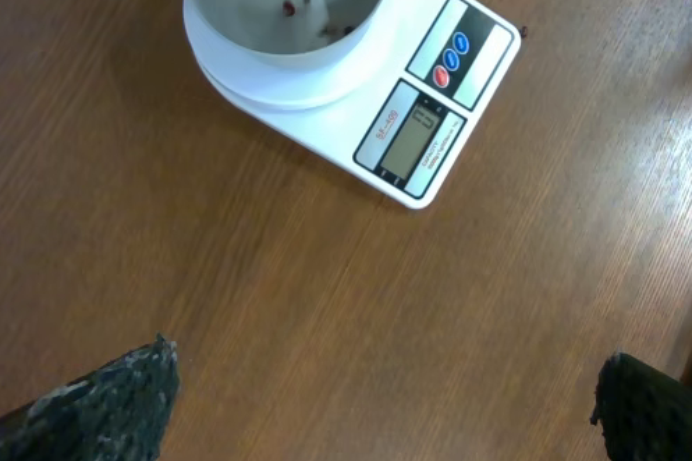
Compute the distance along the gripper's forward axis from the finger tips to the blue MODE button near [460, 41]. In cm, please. Looks like 27.2 cm.
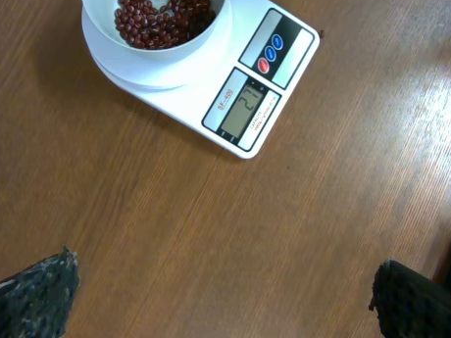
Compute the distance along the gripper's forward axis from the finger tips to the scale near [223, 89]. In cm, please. Looks like 24.1 cm.
